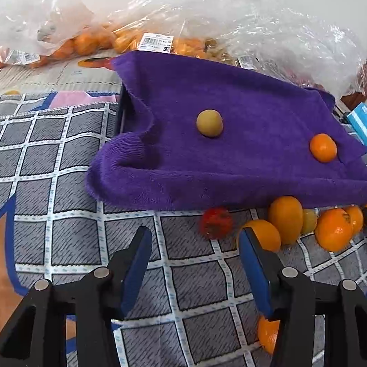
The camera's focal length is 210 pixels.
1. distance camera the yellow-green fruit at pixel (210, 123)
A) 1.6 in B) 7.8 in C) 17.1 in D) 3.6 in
B) 7.8 in
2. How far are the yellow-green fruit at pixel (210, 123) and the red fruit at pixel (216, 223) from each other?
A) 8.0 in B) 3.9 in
B) 3.9 in
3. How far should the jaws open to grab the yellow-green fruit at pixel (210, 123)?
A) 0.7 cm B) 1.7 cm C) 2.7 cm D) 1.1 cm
C) 2.7 cm
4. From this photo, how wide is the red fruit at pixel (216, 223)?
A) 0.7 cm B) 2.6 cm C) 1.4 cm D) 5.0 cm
B) 2.6 cm
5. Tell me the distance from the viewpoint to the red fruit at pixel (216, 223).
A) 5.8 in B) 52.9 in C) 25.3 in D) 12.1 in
A) 5.8 in
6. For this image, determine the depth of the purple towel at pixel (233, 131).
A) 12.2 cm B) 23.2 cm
B) 23.2 cm
